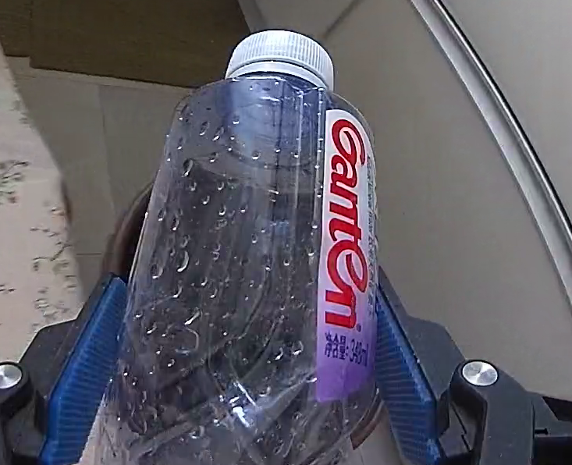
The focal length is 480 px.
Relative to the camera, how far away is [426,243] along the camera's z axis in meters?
0.65

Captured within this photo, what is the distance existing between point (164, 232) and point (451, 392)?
71mm

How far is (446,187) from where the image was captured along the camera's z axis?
615 mm

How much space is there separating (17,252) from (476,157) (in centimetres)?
52.4

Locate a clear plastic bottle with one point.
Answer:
[244,310]

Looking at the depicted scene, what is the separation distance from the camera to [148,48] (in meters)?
0.81

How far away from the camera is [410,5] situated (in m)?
0.63

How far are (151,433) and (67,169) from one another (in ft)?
2.01

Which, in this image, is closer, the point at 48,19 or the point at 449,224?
the point at 449,224

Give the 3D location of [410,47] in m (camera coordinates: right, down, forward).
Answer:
(0.185, -0.259, 0.641)

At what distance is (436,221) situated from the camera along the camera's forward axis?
2.072ft

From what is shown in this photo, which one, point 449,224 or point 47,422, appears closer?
point 47,422

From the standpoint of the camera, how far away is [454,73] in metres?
0.59

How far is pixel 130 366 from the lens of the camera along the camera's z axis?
96 millimetres

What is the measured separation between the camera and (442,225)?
623 millimetres

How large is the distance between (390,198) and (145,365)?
0.63m

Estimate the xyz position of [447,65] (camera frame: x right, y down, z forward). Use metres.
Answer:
(0.223, -0.218, 0.597)

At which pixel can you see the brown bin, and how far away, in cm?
(127, 224), 31.3 cm

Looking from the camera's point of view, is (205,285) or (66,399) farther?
(205,285)

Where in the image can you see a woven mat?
(111, 13)
